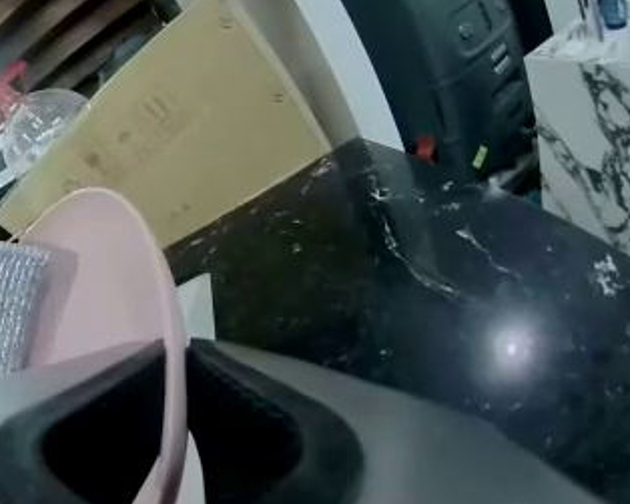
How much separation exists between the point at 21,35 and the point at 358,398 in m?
2.40

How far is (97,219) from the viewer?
0.13m

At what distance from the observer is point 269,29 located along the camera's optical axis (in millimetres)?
591

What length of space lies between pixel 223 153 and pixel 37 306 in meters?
0.33

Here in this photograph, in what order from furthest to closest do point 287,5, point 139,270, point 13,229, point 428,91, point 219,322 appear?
point 428,91
point 287,5
point 13,229
point 219,322
point 139,270

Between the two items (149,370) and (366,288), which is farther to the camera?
(366,288)

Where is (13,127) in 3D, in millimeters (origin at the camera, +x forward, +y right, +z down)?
(361, -582, -238)

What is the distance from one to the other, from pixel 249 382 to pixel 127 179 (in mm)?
403

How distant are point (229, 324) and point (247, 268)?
0.08 metres

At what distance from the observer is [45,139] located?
0.39m

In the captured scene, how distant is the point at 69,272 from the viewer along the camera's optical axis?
146mm

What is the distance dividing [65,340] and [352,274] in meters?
0.23

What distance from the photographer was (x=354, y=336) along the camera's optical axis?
235 millimetres

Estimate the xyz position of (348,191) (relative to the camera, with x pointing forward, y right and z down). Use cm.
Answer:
(38.2, 4.2, -7.2)

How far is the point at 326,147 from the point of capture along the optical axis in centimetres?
48.4

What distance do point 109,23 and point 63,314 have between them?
2319 mm

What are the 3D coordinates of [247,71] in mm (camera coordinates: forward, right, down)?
(350, -74, -236)

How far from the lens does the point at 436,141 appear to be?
34.12 inches

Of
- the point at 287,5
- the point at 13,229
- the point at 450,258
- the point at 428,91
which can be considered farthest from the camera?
the point at 428,91

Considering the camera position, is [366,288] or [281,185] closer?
[366,288]

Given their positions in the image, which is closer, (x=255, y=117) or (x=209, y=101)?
(x=209, y=101)

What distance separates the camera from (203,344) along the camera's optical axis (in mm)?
100

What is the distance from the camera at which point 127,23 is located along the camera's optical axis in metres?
1.53
